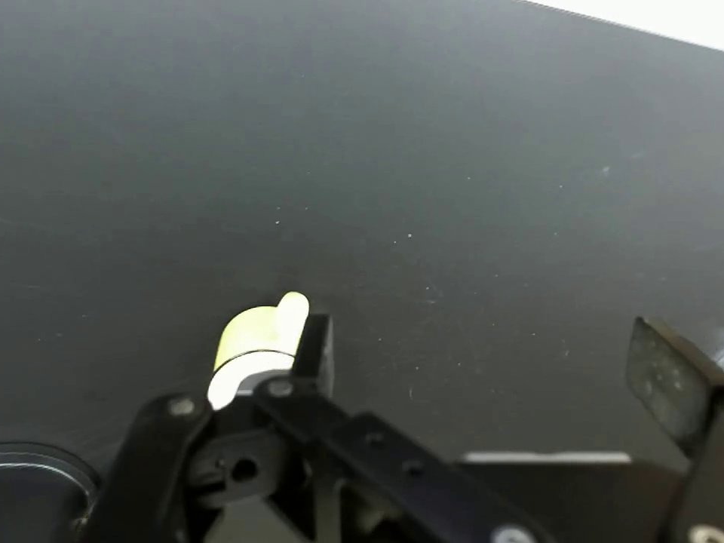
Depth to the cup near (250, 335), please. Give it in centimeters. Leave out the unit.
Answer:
47.7
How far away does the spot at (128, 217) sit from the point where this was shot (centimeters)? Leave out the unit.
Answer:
47.3
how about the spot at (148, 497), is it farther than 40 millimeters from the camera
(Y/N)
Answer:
Y.
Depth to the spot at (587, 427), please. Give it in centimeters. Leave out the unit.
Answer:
65.9
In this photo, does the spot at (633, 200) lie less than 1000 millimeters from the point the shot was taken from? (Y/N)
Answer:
Y.
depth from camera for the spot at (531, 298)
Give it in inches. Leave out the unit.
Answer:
22.2
